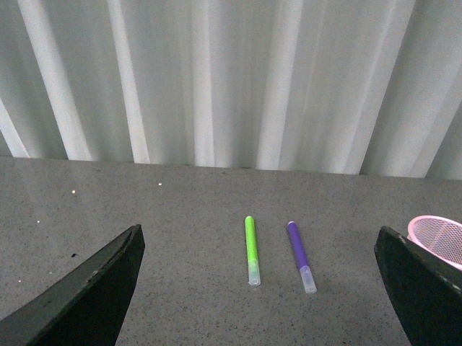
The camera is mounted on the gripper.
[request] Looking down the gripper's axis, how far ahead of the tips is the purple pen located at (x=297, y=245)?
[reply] 10.3 inches
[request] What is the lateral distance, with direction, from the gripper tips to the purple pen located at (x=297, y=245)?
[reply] 3.8 inches right
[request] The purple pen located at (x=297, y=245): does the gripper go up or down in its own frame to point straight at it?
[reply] down
